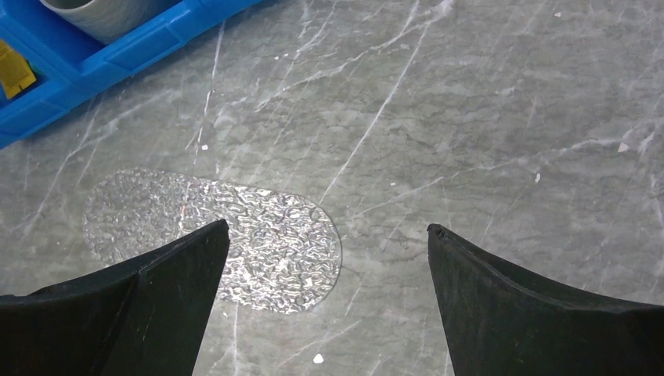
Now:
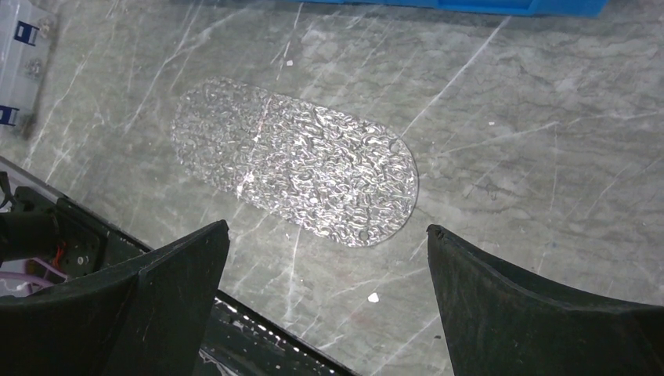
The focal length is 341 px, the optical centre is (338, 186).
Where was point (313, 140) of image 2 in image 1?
[238, 218]
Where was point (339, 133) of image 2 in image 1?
[262, 208]
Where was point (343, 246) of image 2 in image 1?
[282, 314]
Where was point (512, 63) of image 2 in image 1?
[400, 132]
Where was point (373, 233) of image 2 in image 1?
[308, 298]
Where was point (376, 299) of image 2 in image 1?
[321, 360]
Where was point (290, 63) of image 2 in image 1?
[205, 147]
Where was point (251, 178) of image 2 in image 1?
hidden
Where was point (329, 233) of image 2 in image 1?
[266, 304]
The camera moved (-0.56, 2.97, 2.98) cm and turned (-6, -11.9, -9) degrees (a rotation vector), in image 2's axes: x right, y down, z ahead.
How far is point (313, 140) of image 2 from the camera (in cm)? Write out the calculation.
Match in image 1: (238, 218)
Lens distortion: small
Without the rotation = (238, 218) rotated by (6, 11.9, 9) degrees = (311, 172)
Parallax in y = 172 - 140 = 32 px
Pixels from centre = 172 - 186 = -14 px
Depth = (focal length · move down - pixels from centre · move ahead) / parallax = (341 · 2.97 - (-14) · 2.98) / 32 = (1012.77 - (-41.72)) / 32 = 1054.49 / 32 = 33.0 cm
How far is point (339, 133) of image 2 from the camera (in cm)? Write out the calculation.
Match in image 1: (262, 208)
Lens distortion: small
Without the rotation = (262, 208) rotated by (6, 11.9, 9) degrees = (334, 166)
Parallax in y = 166 - 133 = 33 px
Pixels from centre = 166 - 186 = -20 px
Depth = (focal length · move down - pixels from centre · move ahead) / parallax = (341 · 2.97 - (-20) · 2.98) / 33 = (1012.77 - (-59.6)) / 33 = 1072.37 / 33 = 32.5 cm
